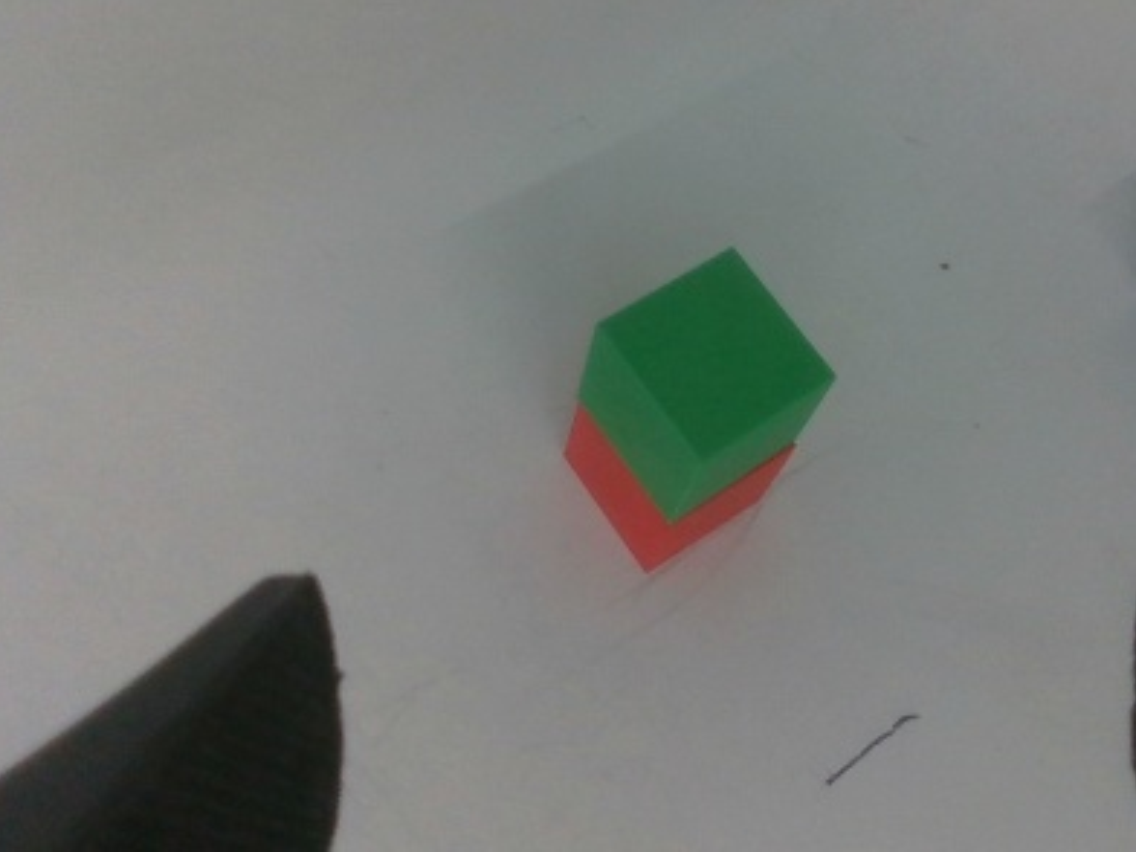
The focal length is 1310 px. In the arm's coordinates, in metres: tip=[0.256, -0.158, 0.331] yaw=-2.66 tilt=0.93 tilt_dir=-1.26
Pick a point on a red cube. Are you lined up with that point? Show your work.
Red cube: pixel (641, 497)
Where the gripper would land if lowered vertically: below the image
Gap right in the image ≈ 0.031 m
Gap up in the image ≈ 0.132 m
Image right, in the arm's axes = (cos(yaw), sin(yaw)) = (cos(-2.66), sin(-2.66)) = (-0.886, -0.463)
Image up, in the arm's axes = (-sin(yaw), cos(yaw)) = (0.463, -0.886)
Move = gap right × image right + gap up × image up = 0.031 × (-0.886, -0.463) + 0.132 × (0.463, -0.886) = (0.034, -0.131) m
Target = tip + move = (0.256, -0.158) + (0.034, -0.131) = (0.290, -0.289) m
Distance to move = √(0.034² + (-0.131)²) = 0.135 m
Lined up (within 0.02 m)? 0.135 ≥ 0.02, so no
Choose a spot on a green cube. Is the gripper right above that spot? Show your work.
Green cube: pixel (708, 369)
Where the gripper would land if lowered vertically: below the image
Gap right in the image ≈ 0.038 m
Gap up in the image ≈ 0.140 m
Image right, in the arm's axes = (cos(yaw), sin(yaw)) = (cos(-2.66), sin(-2.66)) = (-0.886, -0.463)
Image up, in the arm's axes = (-sin(yaw), cos(yaw)) = (0.463, -0.886)
Move = gap right × image right + gap up × image up = 0.038 × (-0.886, -0.463) + 0.140 × (0.463, -0.886) = (0.031, -0.142) m
Target = tip + move = (0.256, -0.158) + (0.031, -0.142) = (0.287, -0.300) m
Distance to move = √(0.031² + (-0.142)²) = 0.145 m
Lined up (within 0.02 m)? 0.145 ≥ 0.02, so no
